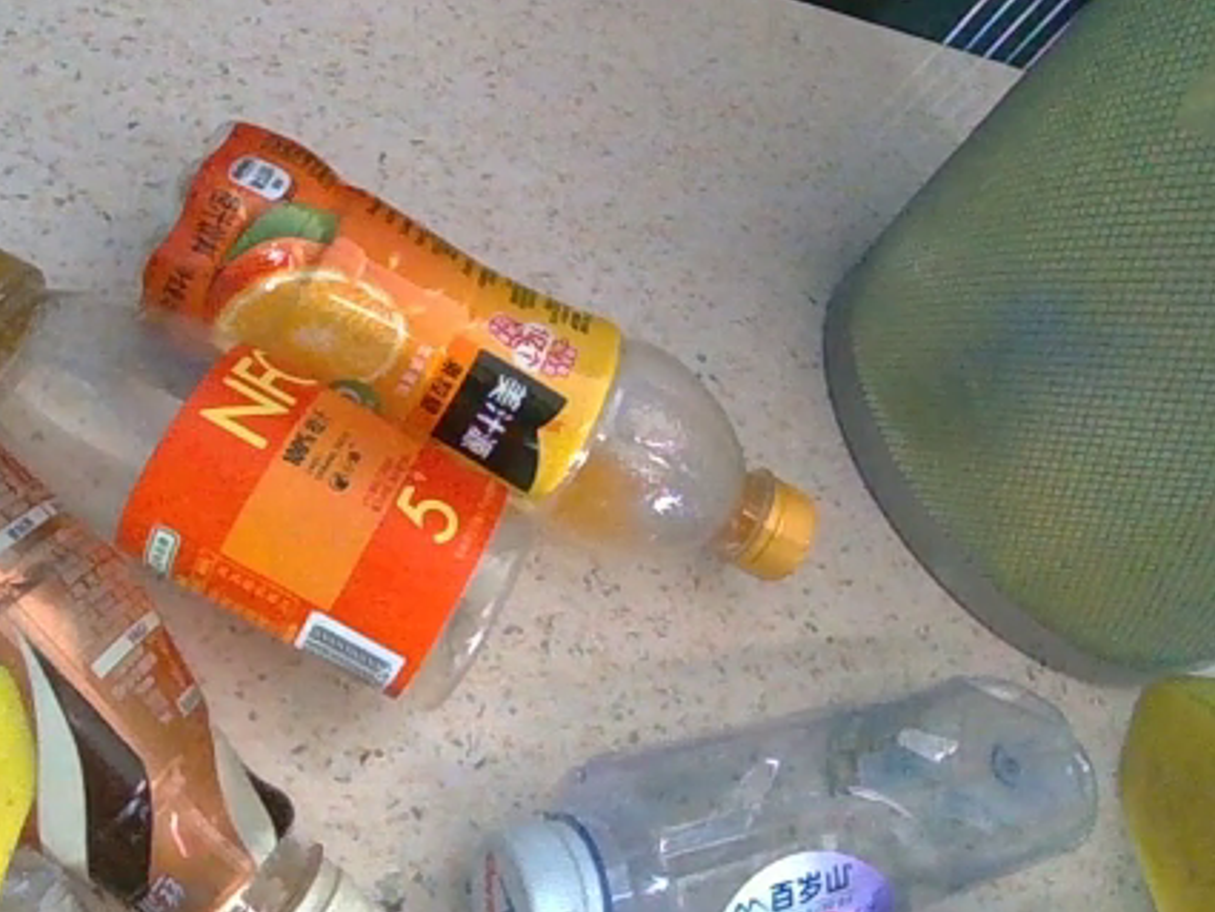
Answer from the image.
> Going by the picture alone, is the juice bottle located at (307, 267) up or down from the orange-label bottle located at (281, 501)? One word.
up
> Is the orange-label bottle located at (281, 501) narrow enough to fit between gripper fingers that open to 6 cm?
No.
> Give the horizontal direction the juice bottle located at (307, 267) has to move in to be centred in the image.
right
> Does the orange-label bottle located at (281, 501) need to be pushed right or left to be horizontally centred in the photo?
right
